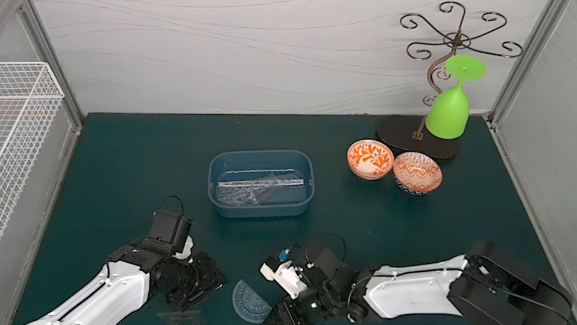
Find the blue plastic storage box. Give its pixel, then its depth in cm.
(242, 183), 107.8 cm
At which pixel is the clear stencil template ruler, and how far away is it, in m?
(250, 193), 1.064 m
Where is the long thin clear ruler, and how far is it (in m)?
(254, 183), 1.076 m
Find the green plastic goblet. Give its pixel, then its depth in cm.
(448, 115), 93.4 cm
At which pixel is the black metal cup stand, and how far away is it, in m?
(409, 135), 1.173 m
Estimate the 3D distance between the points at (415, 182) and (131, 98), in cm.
78.3
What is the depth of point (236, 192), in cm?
106.5
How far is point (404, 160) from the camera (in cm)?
108.8
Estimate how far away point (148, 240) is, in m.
0.704
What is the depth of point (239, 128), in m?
1.220
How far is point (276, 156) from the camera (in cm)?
107.4
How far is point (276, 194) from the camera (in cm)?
107.3
